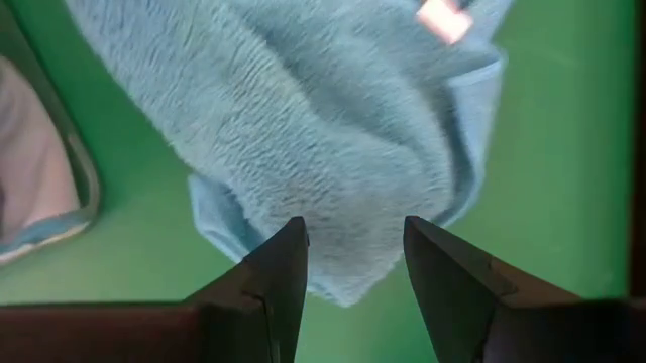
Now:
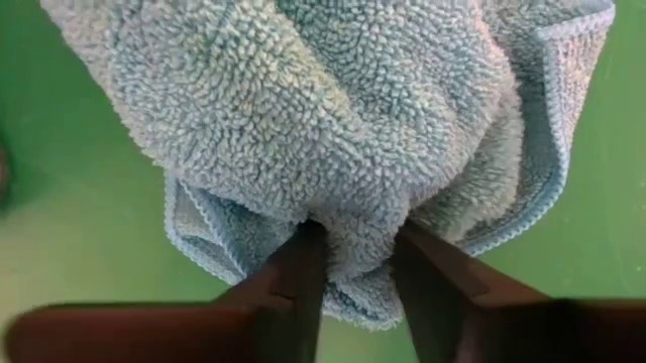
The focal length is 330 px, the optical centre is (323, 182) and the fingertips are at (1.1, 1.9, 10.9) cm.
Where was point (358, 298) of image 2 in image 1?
[325, 285]
